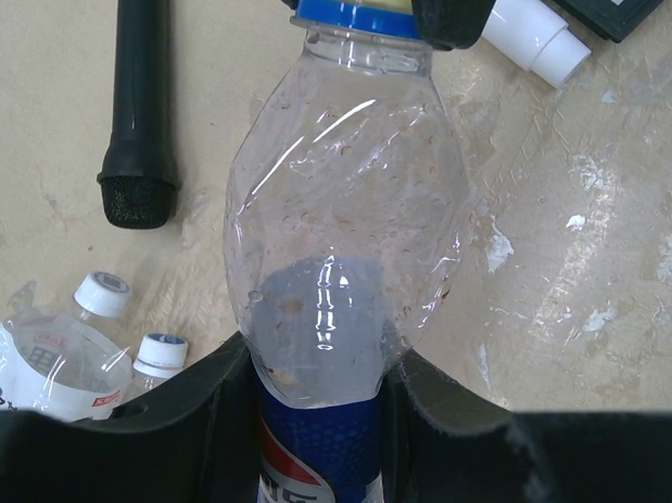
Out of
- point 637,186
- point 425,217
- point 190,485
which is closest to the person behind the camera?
point 190,485

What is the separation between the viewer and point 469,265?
0.860ft

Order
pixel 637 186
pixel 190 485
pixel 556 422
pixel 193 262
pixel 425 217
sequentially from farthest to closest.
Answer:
1. pixel 193 262
2. pixel 637 186
3. pixel 425 217
4. pixel 190 485
5. pixel 556 422

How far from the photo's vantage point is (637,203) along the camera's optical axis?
9.46 inches

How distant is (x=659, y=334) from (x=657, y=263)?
40 mm

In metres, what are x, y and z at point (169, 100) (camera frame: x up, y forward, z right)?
(0.115, 0.322, -0.126)

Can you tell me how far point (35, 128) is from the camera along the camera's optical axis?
1.161 feet

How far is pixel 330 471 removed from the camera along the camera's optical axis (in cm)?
10.3

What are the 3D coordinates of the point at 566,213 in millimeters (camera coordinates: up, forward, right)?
(23, 250, 138)

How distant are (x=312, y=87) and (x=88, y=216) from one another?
0.319 metres

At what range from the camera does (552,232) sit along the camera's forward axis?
0.823 feet

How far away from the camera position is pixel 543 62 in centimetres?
23.6

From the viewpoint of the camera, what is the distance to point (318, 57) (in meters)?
0.079

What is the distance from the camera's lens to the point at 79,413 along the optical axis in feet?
0.852

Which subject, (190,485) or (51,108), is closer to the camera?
(190,485)

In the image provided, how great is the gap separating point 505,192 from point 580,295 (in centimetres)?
7.5

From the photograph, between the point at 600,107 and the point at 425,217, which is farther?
the point at 600,107

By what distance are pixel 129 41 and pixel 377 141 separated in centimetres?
29.1

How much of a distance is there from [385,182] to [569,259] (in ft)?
0.688

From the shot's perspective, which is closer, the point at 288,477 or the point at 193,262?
the point at 288,477

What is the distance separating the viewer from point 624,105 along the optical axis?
0.802 feet

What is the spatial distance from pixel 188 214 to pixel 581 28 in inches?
11.22

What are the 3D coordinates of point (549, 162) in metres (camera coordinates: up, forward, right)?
(0.055, 0.253, 0.130)
